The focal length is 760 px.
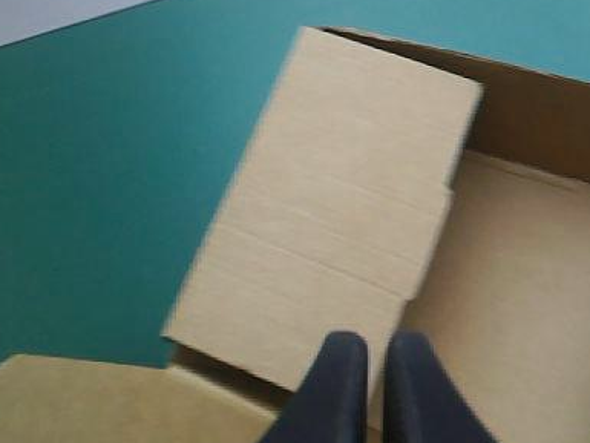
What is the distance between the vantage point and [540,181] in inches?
17.36

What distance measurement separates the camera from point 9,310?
1.709 feet

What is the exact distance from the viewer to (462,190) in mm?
453

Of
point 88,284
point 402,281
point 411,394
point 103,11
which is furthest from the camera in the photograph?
point 103,11

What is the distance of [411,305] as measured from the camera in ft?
1.44

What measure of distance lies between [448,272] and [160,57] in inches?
10.55

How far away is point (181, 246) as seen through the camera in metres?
0.50

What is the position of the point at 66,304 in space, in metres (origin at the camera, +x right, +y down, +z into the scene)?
(-0.146, 0.053, 0.510)

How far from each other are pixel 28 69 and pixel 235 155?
19.1 centimetres

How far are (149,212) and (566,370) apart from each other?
0.28m

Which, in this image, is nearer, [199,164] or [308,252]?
[308,252]

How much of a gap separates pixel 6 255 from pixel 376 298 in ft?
1.04

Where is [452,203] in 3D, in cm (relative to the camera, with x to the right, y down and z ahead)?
(9.5, -1.1, 45.1)

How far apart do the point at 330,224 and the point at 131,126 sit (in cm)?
25.9

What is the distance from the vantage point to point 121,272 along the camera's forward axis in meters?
0.51

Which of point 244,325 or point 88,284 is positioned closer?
point 244,325

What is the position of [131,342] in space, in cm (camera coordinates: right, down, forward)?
(-10.1, 7.5, 48.7)

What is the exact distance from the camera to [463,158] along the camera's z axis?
0.46 metres

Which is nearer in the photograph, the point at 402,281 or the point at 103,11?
the point at 402,281

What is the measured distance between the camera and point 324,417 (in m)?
0.09

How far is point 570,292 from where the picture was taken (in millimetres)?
415

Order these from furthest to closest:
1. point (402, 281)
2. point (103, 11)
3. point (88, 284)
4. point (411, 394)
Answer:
1. point (103, 11)
2. point (88, 284)
3. point (402, 281)
4. point (411, 394)

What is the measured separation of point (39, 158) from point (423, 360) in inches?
19.58
